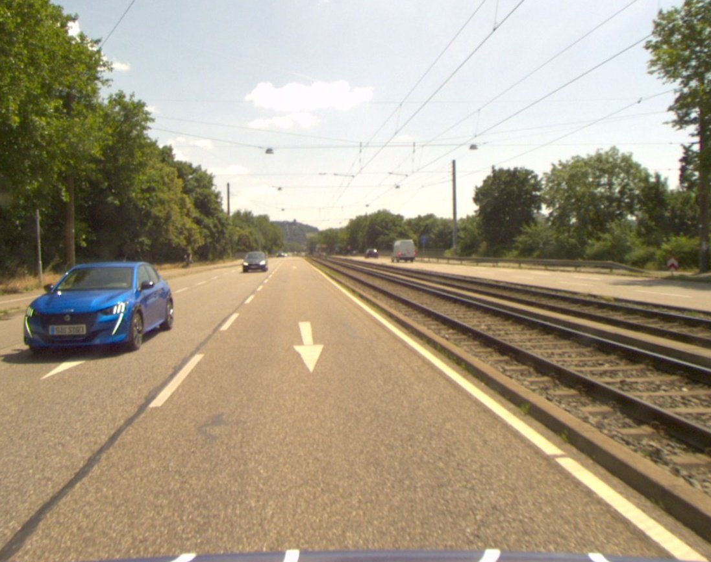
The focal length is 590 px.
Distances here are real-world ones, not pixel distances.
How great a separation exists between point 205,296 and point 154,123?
17.8m

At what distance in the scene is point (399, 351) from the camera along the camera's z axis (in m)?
9.27

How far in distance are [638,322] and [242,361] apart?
888 centimetres

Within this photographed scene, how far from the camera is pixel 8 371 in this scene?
8.39m

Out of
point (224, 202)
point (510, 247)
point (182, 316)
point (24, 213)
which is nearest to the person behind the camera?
point (182, 316)

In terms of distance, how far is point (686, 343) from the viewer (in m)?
9.89

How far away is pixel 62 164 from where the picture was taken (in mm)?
24623

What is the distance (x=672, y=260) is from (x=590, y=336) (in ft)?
83.0

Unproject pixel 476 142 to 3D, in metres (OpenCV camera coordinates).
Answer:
(7.81, -9.37, 40.52)

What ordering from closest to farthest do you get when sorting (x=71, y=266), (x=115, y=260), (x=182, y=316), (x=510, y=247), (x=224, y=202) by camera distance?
1. (x=182, y=316)
2. (x=71, y=266)
3. (x=115, y=260)
4. (x=510, y=247)
5. (x=224, y=202)

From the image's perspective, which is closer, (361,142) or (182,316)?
(182,316)

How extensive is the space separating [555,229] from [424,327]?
48.7m

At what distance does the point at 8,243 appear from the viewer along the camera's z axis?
29.0m

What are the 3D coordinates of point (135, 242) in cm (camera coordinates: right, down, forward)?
(-1732, -302, 4426)

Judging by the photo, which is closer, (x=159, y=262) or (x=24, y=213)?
(x=24, y=213)

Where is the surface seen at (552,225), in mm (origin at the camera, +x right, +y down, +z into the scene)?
(17365, -5164, 55733)

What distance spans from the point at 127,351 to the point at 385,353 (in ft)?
13.3

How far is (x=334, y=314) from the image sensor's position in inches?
571

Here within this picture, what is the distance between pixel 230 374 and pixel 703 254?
35.9 metres

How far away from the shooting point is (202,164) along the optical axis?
239 ft

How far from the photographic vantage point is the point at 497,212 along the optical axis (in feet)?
219

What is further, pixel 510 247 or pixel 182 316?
pixel 510 247

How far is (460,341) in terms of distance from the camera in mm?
10895
